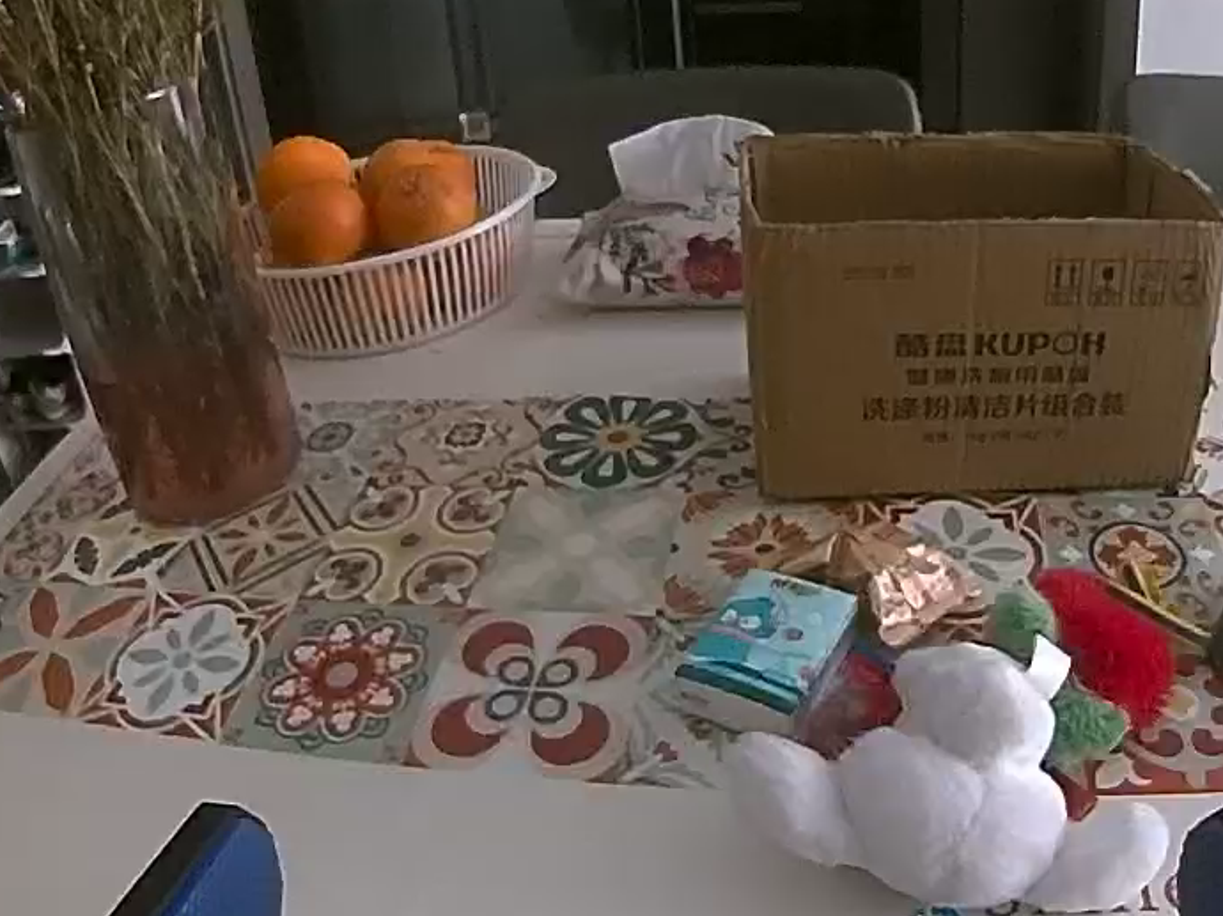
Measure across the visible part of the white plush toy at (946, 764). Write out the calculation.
Actual size ~ 8.9 cm
Edge pixels: (943, 905), (949, 644)
Size in the image = sqrt((949 - 943)**2 + (905 - 644)**2) = 261 px
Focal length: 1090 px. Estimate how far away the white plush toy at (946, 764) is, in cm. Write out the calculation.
Distance = focal length * actual size / size in the image = 1090 * 8.9 / 261 = 37.2 cm
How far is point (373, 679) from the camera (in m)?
0.477
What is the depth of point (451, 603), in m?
0.519
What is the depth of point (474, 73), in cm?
176.5
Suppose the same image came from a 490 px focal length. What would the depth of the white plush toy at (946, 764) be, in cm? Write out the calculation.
Distance = focal length * actual size / size in the image = 490 * 8.9 / 261 = 16.7 cm
